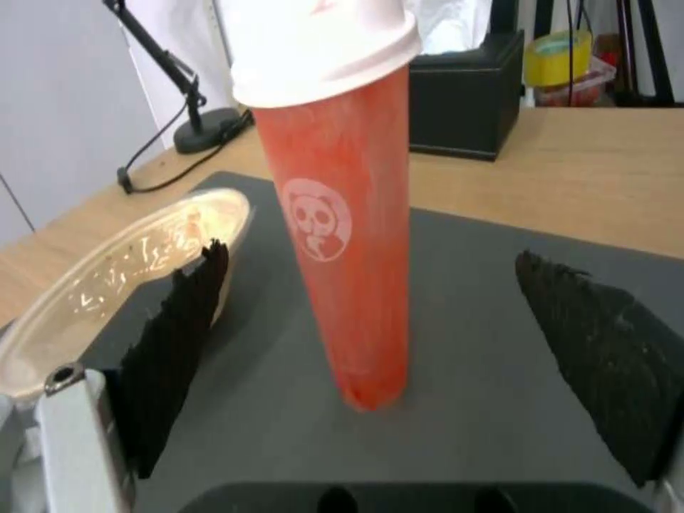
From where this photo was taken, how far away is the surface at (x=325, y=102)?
140 mm.
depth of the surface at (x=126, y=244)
342 mm.
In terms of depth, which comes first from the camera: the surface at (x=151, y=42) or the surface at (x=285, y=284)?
The surface at (x=285, y=284).
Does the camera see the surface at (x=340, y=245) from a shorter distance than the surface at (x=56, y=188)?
Yes.
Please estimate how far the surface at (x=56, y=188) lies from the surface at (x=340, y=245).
1068 mm.
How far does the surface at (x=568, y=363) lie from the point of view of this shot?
98 mm.
